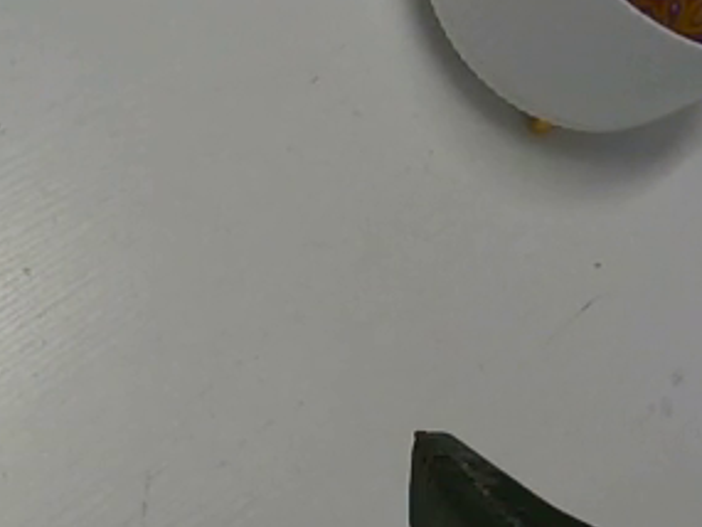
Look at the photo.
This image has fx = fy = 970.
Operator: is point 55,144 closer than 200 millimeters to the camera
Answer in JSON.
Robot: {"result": false}
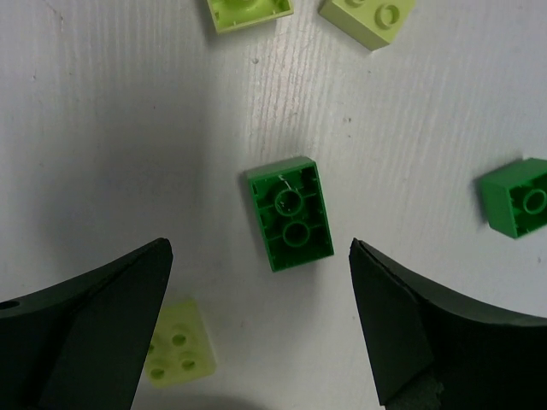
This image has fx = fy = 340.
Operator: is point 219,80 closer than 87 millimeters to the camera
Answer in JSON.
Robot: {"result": false}
